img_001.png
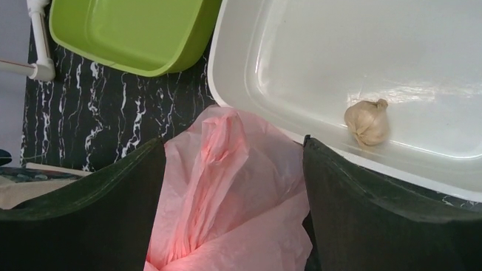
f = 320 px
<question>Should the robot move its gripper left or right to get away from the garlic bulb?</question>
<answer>Left</answer>
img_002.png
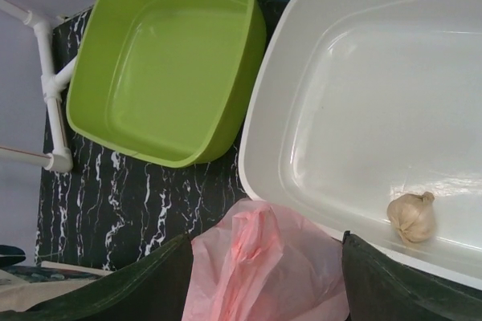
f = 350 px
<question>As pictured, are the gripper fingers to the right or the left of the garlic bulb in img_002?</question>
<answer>Left</answer>
